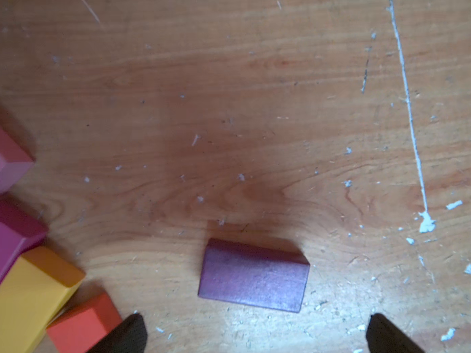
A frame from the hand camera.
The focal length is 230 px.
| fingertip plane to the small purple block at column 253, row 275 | 3.2 cm. |
